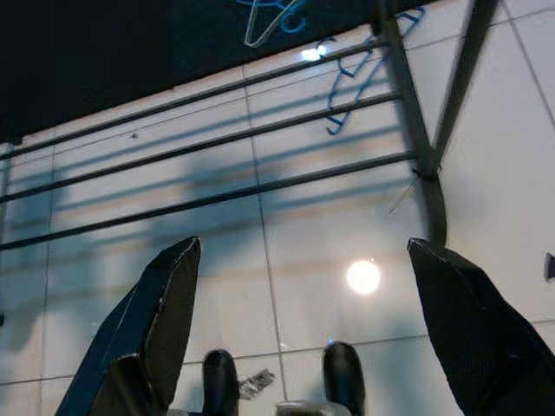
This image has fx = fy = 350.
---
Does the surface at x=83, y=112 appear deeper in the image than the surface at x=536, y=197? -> yes
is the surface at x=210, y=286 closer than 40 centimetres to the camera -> no
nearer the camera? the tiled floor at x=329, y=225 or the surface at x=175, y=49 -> The tiled floor at x=329, y=225 is in front.
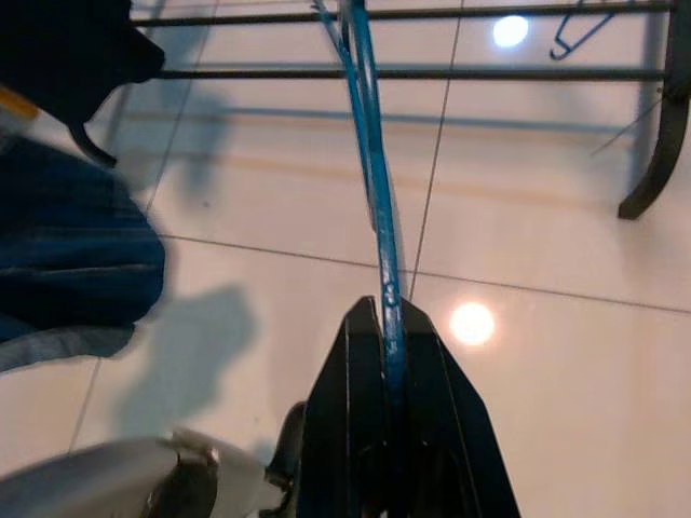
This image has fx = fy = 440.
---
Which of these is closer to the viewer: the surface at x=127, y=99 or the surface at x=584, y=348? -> The surface at x=584, y=348 is the nearer one.
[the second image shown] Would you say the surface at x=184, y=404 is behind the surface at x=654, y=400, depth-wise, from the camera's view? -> yes
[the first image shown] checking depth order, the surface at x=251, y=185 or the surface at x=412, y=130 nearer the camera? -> The surface at x=412, y=130, by the look of it.
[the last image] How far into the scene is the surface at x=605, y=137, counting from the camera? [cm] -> Roughly 68.7 centimetres.
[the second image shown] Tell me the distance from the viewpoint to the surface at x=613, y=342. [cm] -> 60.8 centimetres from the camera.
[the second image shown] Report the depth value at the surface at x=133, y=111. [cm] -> About 97.4 centimetres.
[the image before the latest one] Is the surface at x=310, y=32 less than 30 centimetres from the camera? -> no
